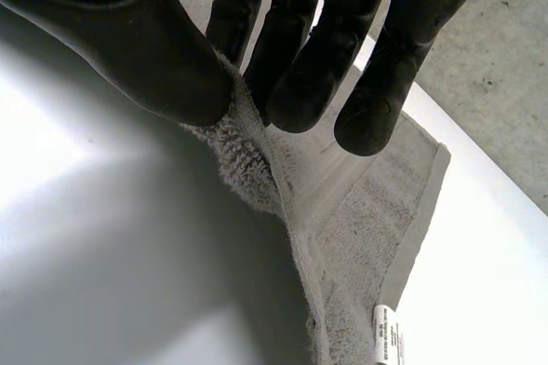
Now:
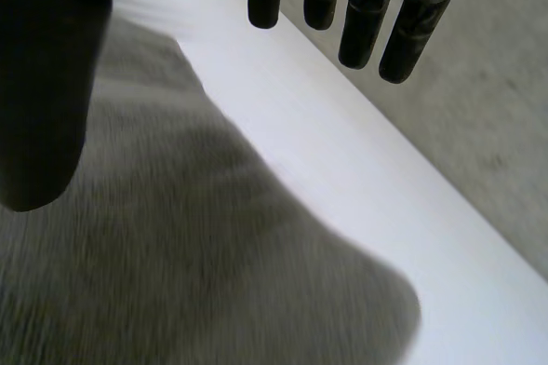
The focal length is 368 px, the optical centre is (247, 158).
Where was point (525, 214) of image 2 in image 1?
[512, 134]
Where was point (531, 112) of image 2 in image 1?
[524, 30]
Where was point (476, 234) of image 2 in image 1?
[464, 152]
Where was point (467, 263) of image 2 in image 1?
[453, 174]
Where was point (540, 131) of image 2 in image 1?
[531, 50]
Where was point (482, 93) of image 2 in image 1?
[476, 14]
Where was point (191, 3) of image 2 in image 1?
out of view
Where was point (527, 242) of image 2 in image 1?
[513, 161]
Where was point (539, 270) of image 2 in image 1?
[522, 187]
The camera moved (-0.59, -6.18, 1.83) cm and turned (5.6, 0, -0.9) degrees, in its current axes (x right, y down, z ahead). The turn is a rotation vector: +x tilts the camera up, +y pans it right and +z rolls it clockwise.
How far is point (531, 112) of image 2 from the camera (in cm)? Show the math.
Match in image 1: (524, 30)
Lens distortion: small
With the camera's turn undone = (524, 30) rotated by (-5.6, 0, 0.9) degrees = (518, 73)
Shift in y = 73 - 112 = -39 px
Pixels from centre = 73 - 158 = -85 px
Depth = (focal length · move down - pixels from centre · move ahead) / shift = (368 · (-6.18) - (-85) · 1.83) / (-39) = (-2274.24 - (-155.55)) / (-39) = -2118.69 / (-39) = 54.3 cm
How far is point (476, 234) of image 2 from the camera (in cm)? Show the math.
Match in image 1: (464, 152)
Lens distortion: small
With the camera's turn undone = (464, 152) rotated by (-5.6, 0, 0.9) degrees = (465, 191)
Shift in y = 191 - 234 = -43 px
Pixels from centre = 191 - 158 = 33 px
Depth = (focal length · move down - pixels from centre · move ahead) / shift = (368 · (-6.18) - 33 · 1.83) / (-43) = (-2274.24 - 60.39) / (-43) = -2334.63 / (-43) = 54.3 cm
